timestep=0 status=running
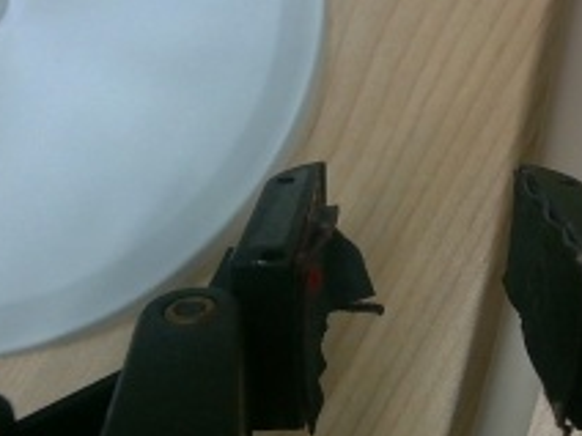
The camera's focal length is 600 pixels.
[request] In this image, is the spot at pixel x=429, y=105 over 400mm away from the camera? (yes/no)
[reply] No
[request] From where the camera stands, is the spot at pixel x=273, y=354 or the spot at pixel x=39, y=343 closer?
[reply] The spot at pixel x=273, y=354
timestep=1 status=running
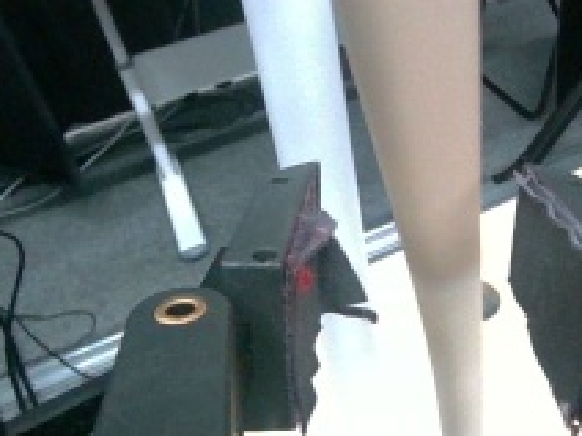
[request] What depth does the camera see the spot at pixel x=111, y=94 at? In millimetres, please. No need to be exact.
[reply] Around 1999mm
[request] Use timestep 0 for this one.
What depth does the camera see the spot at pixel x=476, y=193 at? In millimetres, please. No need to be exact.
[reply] Around 170mm
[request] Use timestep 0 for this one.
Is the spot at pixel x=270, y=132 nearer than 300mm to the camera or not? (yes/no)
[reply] Yes
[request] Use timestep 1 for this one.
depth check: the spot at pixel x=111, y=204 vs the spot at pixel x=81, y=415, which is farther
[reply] The spot at pixel x=111, y=204
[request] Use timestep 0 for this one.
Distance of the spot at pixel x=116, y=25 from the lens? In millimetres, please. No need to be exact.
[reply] Around 183mm
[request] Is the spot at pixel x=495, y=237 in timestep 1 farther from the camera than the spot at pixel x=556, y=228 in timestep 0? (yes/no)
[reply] Yes
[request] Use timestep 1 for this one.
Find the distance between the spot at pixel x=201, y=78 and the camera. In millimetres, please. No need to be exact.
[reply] Around 1622mm
